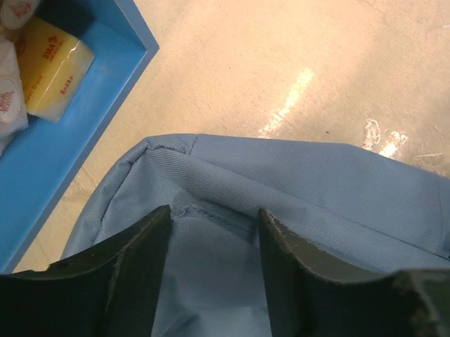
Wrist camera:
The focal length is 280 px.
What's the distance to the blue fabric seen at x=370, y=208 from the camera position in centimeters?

15.4 centimetres.

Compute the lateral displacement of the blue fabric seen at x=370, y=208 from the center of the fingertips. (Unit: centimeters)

Right: 8.8 centimetres.

